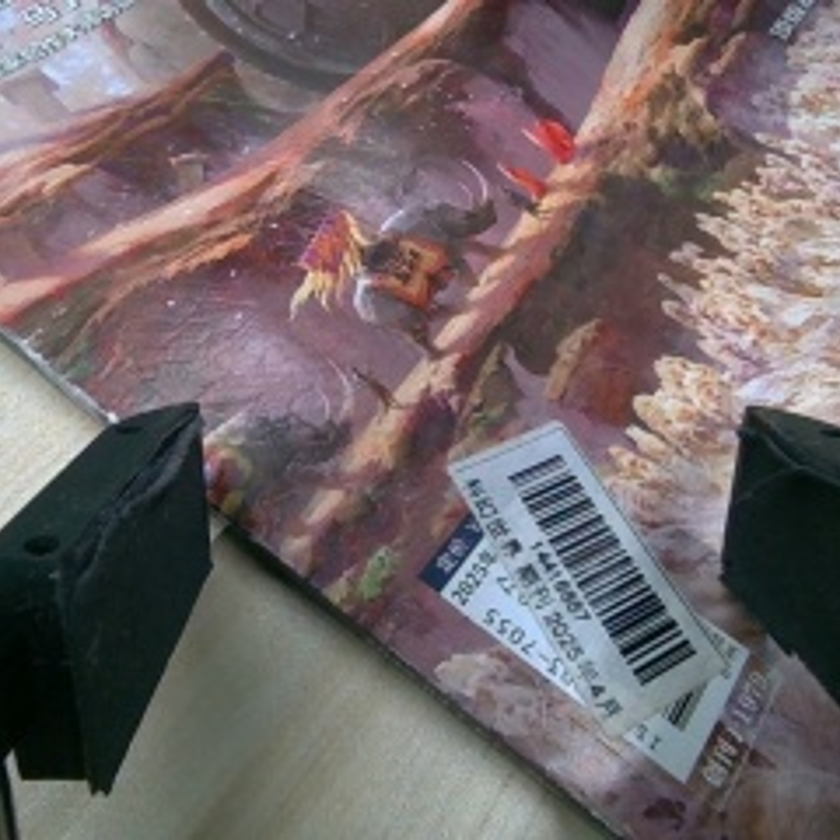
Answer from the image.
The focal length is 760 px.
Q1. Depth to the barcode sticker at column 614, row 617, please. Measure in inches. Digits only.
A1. 3.9

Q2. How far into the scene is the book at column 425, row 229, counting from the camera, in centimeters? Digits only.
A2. 12.9

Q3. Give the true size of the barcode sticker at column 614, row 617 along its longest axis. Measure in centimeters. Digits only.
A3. 4.0

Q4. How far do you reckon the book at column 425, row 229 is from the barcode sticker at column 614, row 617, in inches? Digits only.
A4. 2.7

